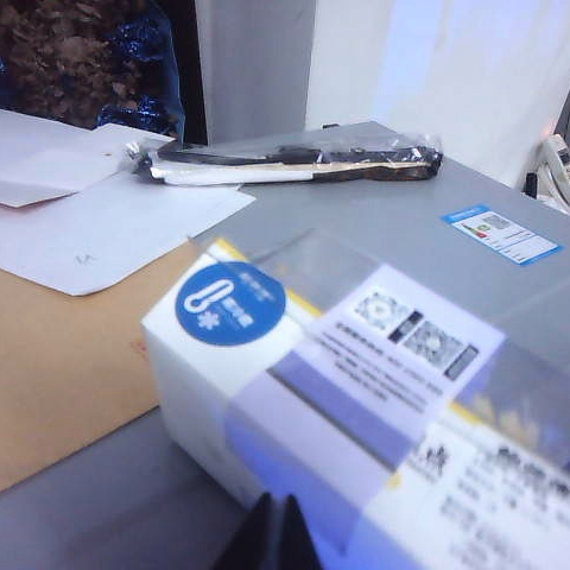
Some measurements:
the brown envelope @ (37, 358) distance (gripper tips) (cm):
15.3
